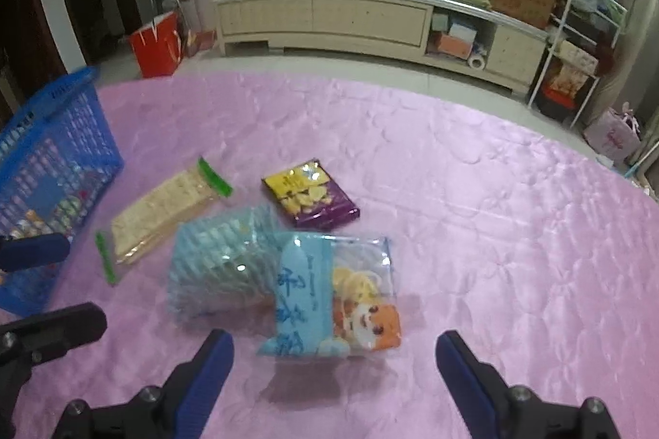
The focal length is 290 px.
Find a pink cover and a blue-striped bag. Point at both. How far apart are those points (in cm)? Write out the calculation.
Pink cover: at (501, 262), depth ≈ 20.3 cm
Blue-striped bag: at (217, 258), depth ≈ 16.6 cm
Offset in the image plane ≈ 20.0 cm
Depth offset = 20.3 - 16.6 = 3.7 cm
Straight-line distance = sqrt(offset in the image plane^2 + depth offset^2) = sqrt(20.0^2 + 3.7^2) = 20.3 cm
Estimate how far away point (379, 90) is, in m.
0.318
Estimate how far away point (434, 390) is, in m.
0.159
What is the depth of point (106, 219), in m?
0.221
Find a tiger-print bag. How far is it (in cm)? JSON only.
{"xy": [342, 297], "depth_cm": 15.5}
